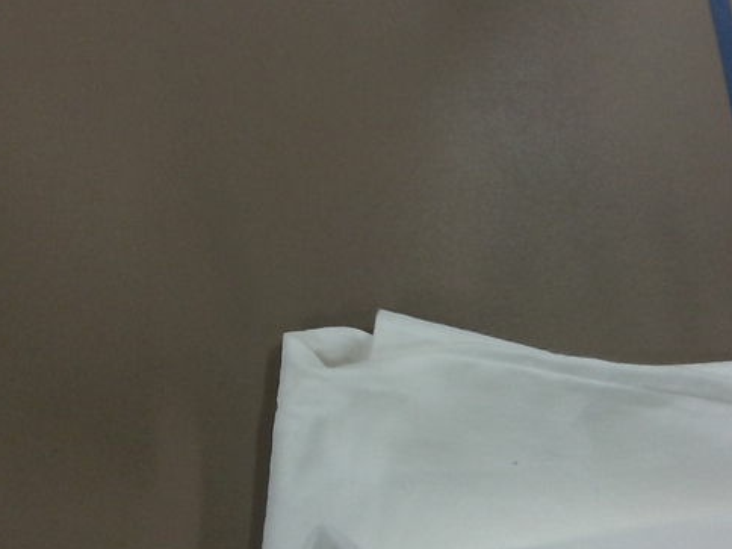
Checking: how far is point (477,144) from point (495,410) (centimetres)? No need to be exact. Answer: 10
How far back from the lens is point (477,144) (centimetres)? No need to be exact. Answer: 27
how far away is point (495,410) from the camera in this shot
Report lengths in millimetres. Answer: 248
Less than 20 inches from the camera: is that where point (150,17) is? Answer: yep
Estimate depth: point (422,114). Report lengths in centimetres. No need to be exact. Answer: 27
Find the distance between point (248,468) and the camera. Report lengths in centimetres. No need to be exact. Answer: 23
